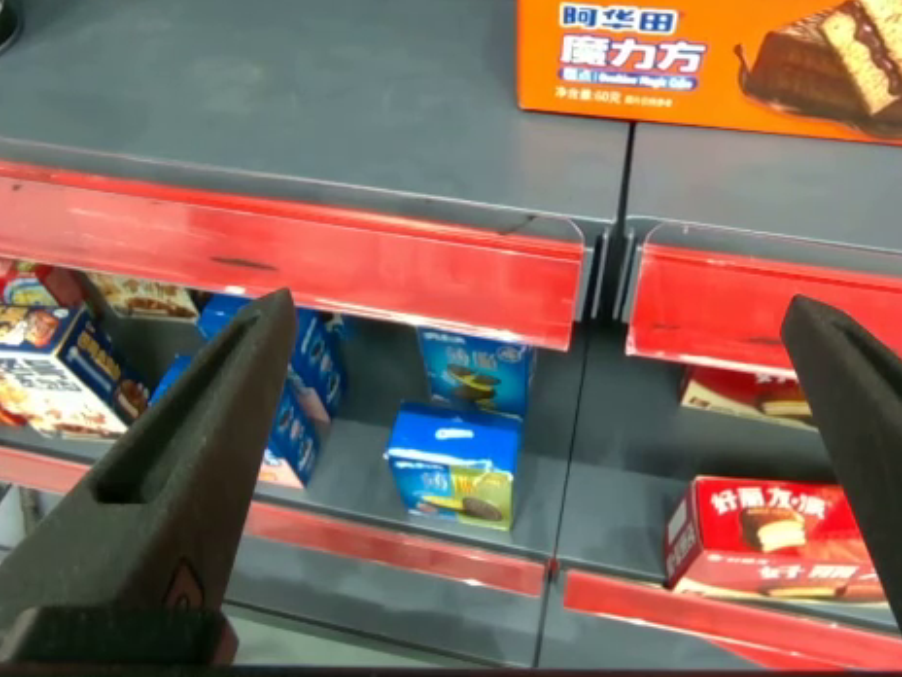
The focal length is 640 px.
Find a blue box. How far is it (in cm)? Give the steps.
Pixel: (453, 460)
Opposite edges: (387, 457), (514, 474)
Size in the image = √((514 - 387)² + (474 - 457)²) = 128 px
Physical size ≈ 9.8 cm
Distance from the camera = focal length · physical size / size in the image = 640 · 9.8 / 128 = 49.0 cm
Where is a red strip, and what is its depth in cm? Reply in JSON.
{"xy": [269, 236], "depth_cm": 23.9}
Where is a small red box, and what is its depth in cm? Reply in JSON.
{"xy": [764, 537], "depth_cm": 45.1}
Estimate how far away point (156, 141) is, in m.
0.247
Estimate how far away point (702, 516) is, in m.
0.464
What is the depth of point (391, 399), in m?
0.628
